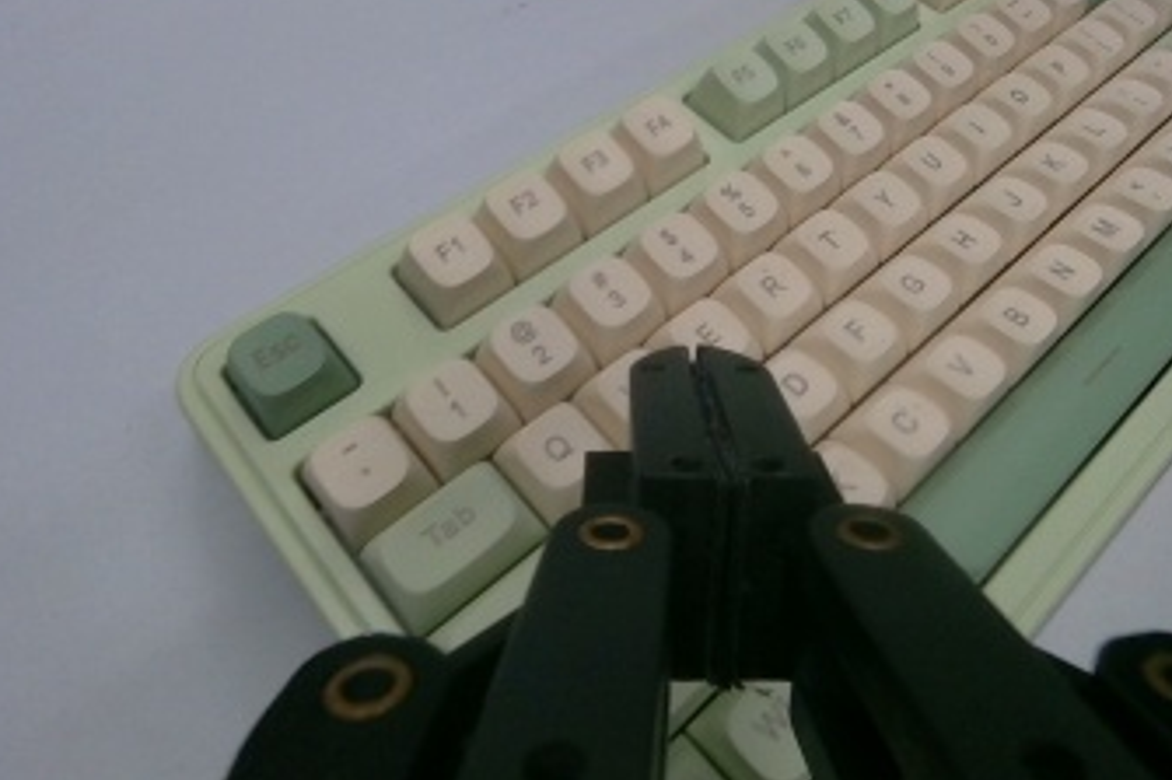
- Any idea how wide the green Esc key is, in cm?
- Best guess: 1.8 cm.
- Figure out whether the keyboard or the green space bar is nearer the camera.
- That's the green space bar.
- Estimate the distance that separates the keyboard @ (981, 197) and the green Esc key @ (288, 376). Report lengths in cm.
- Estimated: 15.4 cm.
